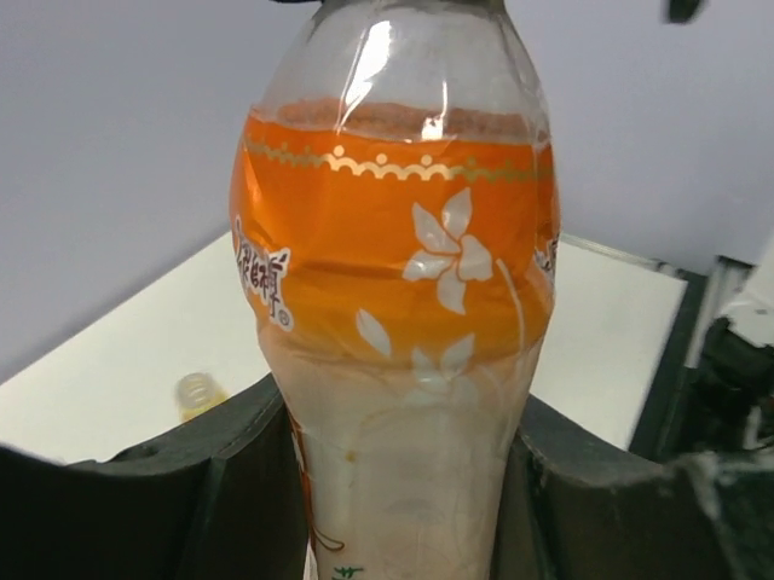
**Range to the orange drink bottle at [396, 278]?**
6.4 centimeters

